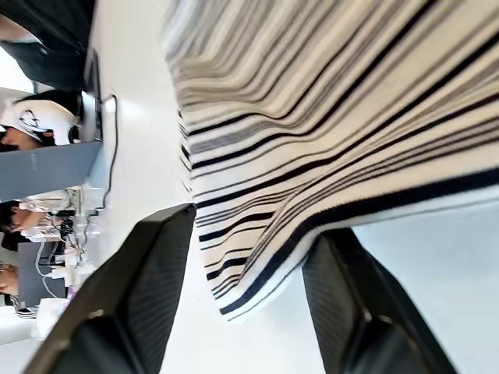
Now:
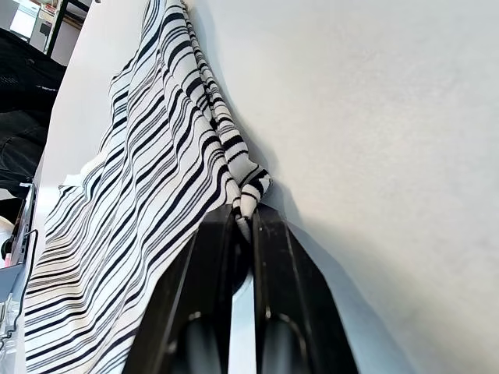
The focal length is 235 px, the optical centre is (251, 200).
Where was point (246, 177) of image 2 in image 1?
moved
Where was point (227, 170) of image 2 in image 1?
moved
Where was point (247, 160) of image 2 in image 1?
moved
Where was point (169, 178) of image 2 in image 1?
out of view
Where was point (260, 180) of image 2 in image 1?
moved
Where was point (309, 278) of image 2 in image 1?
on the gripper
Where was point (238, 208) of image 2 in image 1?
moved
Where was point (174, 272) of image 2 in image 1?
on the gripper
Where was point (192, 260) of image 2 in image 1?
on the gripper
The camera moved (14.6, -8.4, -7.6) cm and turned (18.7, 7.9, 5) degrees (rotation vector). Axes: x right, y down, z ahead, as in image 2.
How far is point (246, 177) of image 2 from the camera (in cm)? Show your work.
Same point in image 1: it moved, so can't triangulate
Estimated depth: about 10.3 cm
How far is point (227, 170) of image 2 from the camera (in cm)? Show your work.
Same point in image 1: it moved, so can't triangulate
Estimated depth: about 10.7 cm
